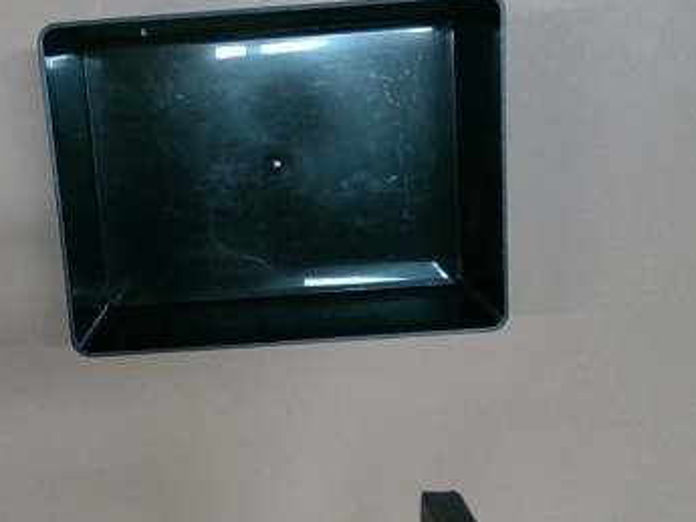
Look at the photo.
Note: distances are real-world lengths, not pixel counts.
How much distance lies between the spot at (672,460) and the spot at (436,464), point to point? Tell me briefly.
=> approx 208 mm
How much distance lies between the spot at (146,180) and the spot at (27,333), point to point? Tell me briefly.
=> approx 172 mm
How much distance lies between the spot at (333,59) and the spot at (690,25), point to point? Tell me briefly.
=> approx 284 mm
How far is the spot at (690,25) from me, looking through this camera? Answer in a sentence.
=> The spot at (690,25) sits about 649 mm away.
camera to the spot at (527,160) distance pls
Answer in a sentence.
=> It's about 662 mm away.
Report the depth value at the spot at (27,333). Answer in a sentence.
=> Its depth is about 651 mm.
